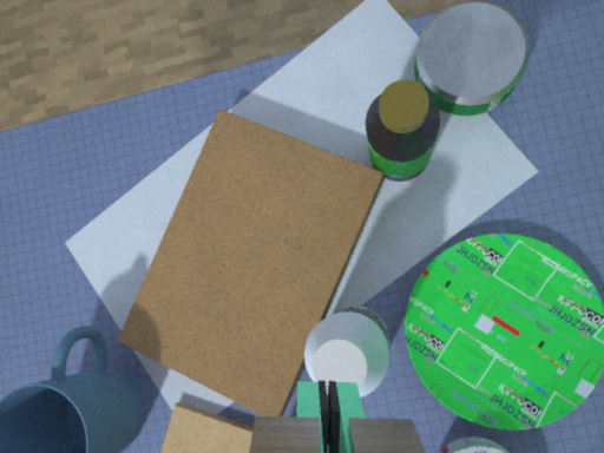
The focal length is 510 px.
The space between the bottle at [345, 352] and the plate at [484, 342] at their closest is 1.3 cm.
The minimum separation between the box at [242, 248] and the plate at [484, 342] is 5.6 cm.
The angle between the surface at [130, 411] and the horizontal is 85 deg.
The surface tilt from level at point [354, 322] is 65 deg.
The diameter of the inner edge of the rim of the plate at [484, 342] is 14.5 cm.
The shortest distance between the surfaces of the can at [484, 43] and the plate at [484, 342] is 9.9 cm.
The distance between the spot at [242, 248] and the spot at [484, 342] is 20.5 cm.
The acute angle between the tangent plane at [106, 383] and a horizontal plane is 86 deg.
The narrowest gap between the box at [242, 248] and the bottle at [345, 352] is 0.4 cm.
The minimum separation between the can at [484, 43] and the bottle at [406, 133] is 2.1 cm.
